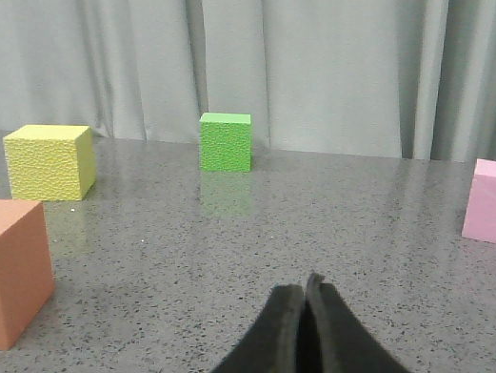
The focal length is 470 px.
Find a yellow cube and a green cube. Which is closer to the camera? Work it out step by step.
Yellow cube: at (49, 156), depth ≈ 43.3 cm
Green cube: at (224, 132), depth ≈ 55.3 cm
Compare the depths: 43.3 < 55.3
Closer: yellow cube
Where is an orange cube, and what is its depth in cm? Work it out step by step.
Location: (26, 280)
Edges: (25, 200), (25, 327)
Size in pixels = 327 - 200 = 127 px
Actual size ≈ 7.2 cm
Distance = focal length × actual size / size in pixels = 470 × 7.2 / 127 = 26.6 cm
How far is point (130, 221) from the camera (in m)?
0.413
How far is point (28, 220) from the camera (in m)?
0.264
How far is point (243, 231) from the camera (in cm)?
40.4
